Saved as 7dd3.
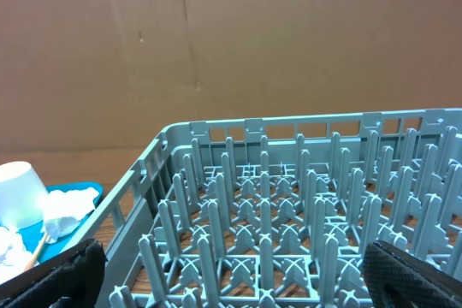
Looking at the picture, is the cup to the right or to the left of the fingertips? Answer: left
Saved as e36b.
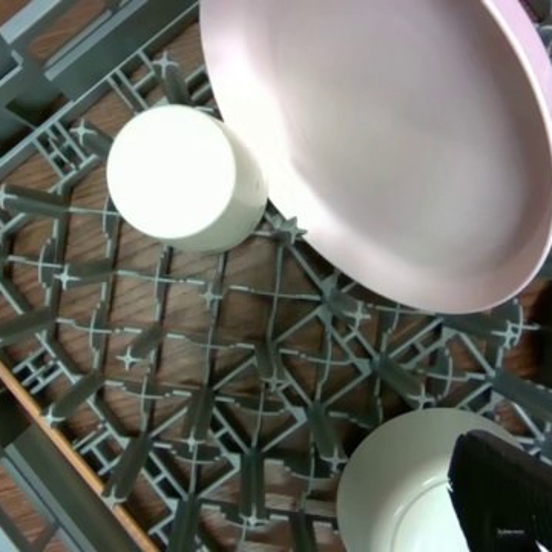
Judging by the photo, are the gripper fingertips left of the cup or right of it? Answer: right
